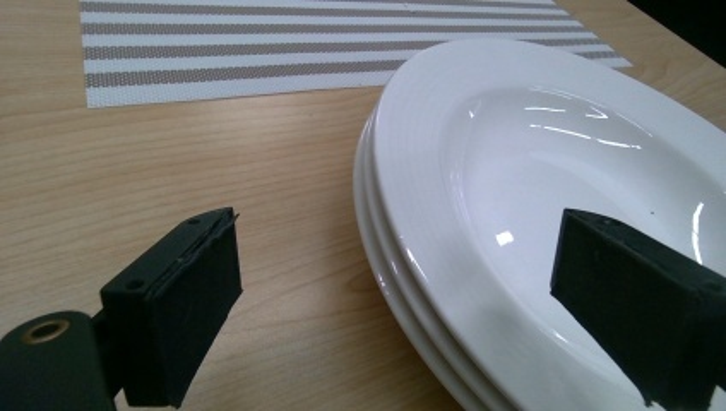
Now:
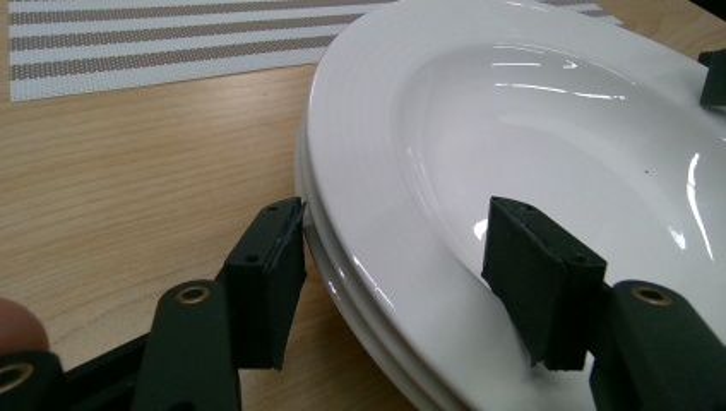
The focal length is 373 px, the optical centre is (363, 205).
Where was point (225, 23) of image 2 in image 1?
[273, 43]
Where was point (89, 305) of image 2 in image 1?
hidden
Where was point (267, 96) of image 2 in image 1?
[313, 117]
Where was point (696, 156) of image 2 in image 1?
[700, 205]
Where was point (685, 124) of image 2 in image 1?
[690, 172]
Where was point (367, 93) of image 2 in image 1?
[420, 130]
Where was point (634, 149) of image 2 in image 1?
[643, 191]
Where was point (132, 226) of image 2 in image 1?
hidden
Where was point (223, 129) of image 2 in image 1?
[274, 145]
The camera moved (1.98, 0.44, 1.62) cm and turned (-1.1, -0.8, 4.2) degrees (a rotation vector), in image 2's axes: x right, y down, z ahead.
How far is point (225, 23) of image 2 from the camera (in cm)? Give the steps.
In image 1: (273, 43)
Lens distortion: small
With the camera's turn undone = (273, 43) rotated by (1.1, 0.8, -4.2) degrees = (266, 42)
Shift in x = 266 - 225 = 41 px
Pixels from centre = 266 - 363 = -97 px
Depth = (focal length · move right - pixels from centre · move ahead) / shift = (373 · 1.98 - (-97) · 1.62) / 41 = (738.54 - (-157.14)) / 41 = 895.68 / 41 = 21.8 cm
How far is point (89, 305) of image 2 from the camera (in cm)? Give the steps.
In image 1: hidden, so can't triangulate
Estimated depth ≈ 11.5 cm
